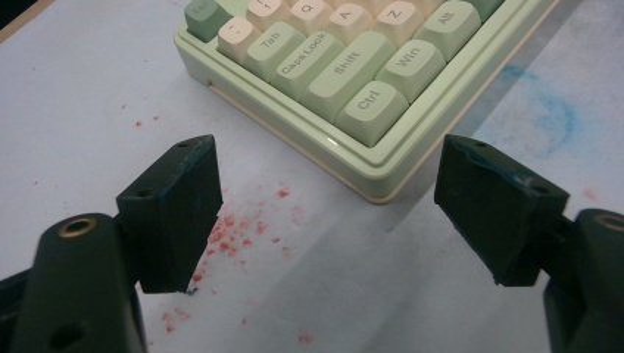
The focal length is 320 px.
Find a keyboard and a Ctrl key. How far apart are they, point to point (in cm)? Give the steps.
Keyboard: at (358, 77), depth ~ 12.1 cm
Ctrl key: at (373, 111), depth ~ 11.2 cm
Gap across the image ~ 1.5 cm
Depth gap = 12.1 - 11.2 = 0.9 cm
Straight-line distance = sqrt(gap across the image**2 + depth gap**2) = sqrt(1.5**2 + 0.9**2) = 1.7 cm
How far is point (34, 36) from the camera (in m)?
0.282
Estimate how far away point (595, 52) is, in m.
0.130
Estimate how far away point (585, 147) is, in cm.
11.5
